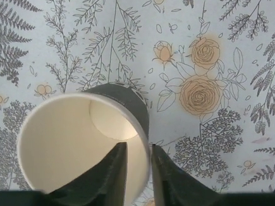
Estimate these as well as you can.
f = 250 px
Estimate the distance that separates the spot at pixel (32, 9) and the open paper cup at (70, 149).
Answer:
~144 mm
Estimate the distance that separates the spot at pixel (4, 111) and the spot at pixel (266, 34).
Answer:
~280 mm
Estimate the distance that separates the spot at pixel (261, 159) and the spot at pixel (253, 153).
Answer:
~12 mm
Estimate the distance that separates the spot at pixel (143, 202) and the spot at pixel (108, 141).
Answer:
~93 mm
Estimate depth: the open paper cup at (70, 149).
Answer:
~199 mm
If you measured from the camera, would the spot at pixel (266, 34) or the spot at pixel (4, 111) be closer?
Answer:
the spot at pixel (266, 34)
